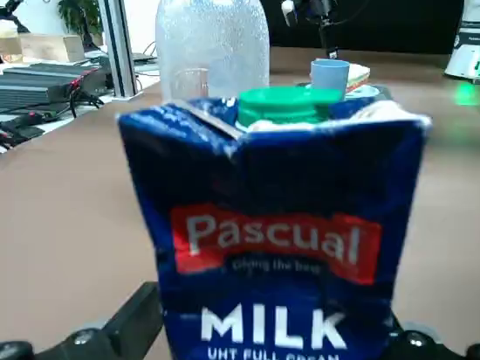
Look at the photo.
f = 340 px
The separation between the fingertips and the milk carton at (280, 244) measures 8.2 centimeters.
